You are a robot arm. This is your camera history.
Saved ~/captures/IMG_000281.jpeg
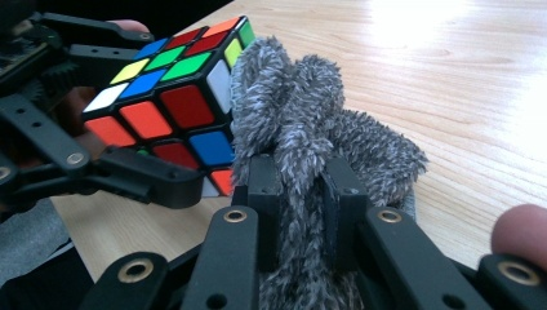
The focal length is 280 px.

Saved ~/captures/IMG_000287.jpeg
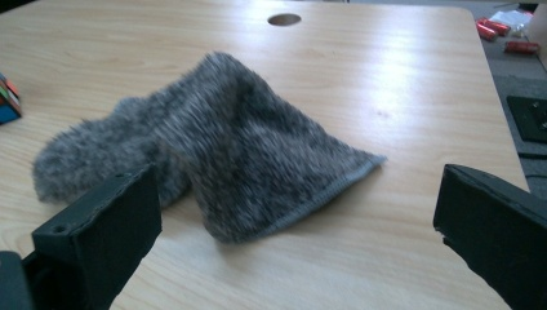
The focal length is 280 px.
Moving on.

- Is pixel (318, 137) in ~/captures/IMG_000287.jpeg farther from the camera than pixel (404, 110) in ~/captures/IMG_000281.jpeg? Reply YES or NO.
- NO
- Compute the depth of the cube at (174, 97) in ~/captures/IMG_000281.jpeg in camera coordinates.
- 8.9 cm
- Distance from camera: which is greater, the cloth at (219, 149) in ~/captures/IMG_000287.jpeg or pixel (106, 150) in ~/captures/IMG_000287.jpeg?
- pixel (106, 150) in ~/captures/IMG_000287.jpeg
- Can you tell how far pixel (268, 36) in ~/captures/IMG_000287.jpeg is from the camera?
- 37.6 cm
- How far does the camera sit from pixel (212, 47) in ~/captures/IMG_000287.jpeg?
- 36.5 cm
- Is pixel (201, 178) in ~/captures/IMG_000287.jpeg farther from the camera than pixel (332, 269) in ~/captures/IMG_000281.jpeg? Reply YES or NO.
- YES
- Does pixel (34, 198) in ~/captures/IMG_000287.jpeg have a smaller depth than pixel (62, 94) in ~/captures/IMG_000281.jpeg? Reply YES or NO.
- NO
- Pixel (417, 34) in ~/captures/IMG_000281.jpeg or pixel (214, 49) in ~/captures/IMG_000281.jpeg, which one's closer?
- pixel (214, 49) in ~/captures/IMG_000281.jpeg
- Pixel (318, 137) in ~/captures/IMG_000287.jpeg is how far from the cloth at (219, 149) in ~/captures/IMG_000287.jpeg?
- 7.8 cm
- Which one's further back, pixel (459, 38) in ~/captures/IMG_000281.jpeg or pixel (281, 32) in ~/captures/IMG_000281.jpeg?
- pixel (281, 32) in ~/captures/IMG_000281.jpeg
